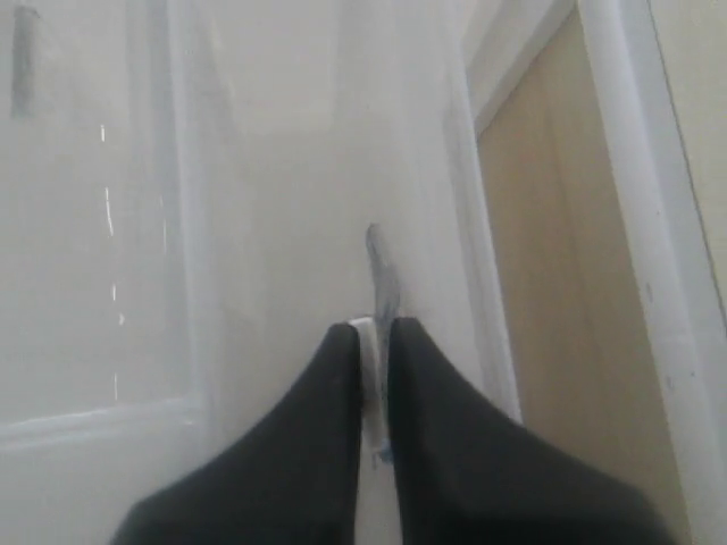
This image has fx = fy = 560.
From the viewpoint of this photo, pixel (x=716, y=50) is 15.8 cm away.
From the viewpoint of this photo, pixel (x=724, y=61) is 15.6 cm away.
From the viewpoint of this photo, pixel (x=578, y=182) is 23.1 cm away.
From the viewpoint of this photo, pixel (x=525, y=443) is 7.3 cm away.
